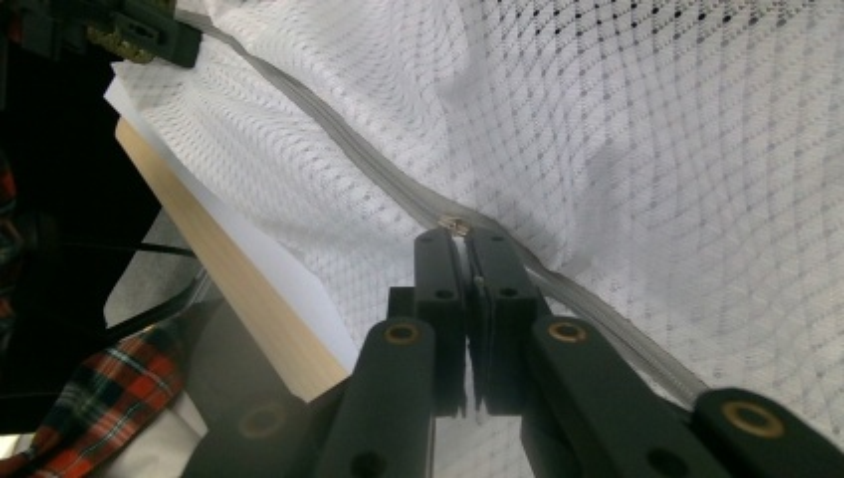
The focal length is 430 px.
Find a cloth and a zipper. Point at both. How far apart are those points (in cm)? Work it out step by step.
Cloth: pixel (124, 383), depth ≈ 40.6 cm
Zipper: pixel (434, 212), depth ≈ 15.5 cm
Gap in the image plane ≈ 32.1 cm
Depth gap = 40.6 - 15.5 = 25.1 cm
Straight-line distance = sqrt(gap in the image plane^2 + depth gap^2) = sqrt(32.1^2 + 25.1^2) = 40.7 cm
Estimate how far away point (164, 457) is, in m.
0.358
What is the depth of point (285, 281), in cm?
26.0
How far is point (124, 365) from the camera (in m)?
0.413
